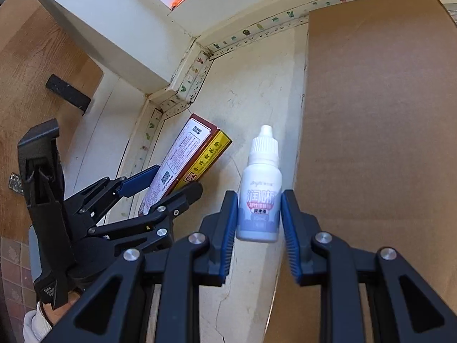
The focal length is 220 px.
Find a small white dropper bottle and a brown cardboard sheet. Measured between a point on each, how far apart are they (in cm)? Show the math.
Small white dropper bottle: at (261, 179), depth ≈ 11.7 cm
Brown cardboard sheet: at (393, 126), depth ≈ 13.1 cm
Gap across the image ≈ 9.7 cm
Depth gap = 13.1 - 11.7 = 1.4 cm
Straight-line distance = √(gap across the image² + depth gap²) = √(9.7² + 1.4²) = 9.8 cm
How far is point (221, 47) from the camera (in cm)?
34.5
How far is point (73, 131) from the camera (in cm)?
23.6
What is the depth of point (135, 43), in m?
0.266
